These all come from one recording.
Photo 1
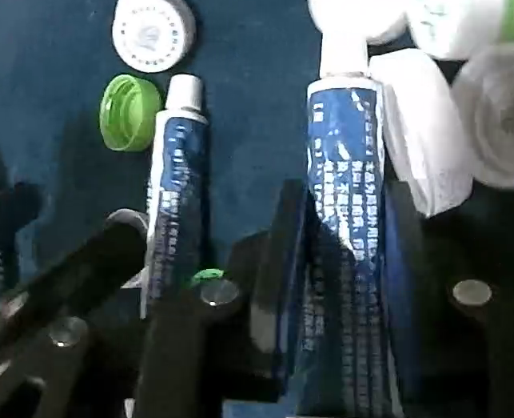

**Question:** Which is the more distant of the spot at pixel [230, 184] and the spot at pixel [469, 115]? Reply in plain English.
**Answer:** Comparing the spot at pixel [469, 115] and the spot at pixel [230, 184], the more distant object is the spot at pixel [230, 184].

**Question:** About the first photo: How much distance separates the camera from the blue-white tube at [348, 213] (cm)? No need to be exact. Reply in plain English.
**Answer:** The estimated depth of the blue-white tube at [348, 213] from the camera is 11 centimeters.

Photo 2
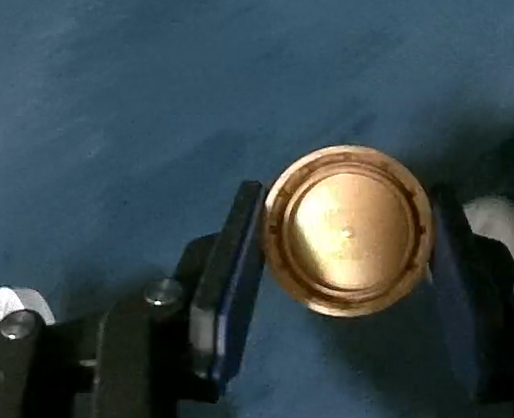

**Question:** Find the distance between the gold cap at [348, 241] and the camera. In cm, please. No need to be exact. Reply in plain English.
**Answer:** The z-distance from the camera to the gold cap at [348, 241] is 12 centimeters.

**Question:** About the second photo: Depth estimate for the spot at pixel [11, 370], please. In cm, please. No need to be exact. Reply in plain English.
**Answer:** The spot at pixel [11, 370] has a depth from the camera of 7 centimeters.

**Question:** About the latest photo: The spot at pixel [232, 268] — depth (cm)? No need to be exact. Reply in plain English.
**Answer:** The camera sees the spot at pixel [232, 268] at a depth of 10 centimeters.

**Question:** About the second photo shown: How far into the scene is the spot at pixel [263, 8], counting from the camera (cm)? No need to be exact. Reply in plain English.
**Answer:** Measured from the camera, the spot at pixel [263, 8] is 22 centimeters away.

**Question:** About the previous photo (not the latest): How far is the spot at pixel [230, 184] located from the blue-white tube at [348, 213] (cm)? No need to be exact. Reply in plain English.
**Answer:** Straight-line distance, the spot at pixel [230, 184] to the blue-white tube at [348, 213]: 6 centimeters.

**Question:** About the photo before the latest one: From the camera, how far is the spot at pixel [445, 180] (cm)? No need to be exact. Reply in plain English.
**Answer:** The depth of the spot at pixel [445, 180] is 11 centimeters.

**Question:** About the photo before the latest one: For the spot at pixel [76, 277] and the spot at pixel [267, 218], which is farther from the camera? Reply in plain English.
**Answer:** As for the spot at pixel [76, 277] and the spot at pixel [267, 218], the farther away is the spot at pixel [267, 218].

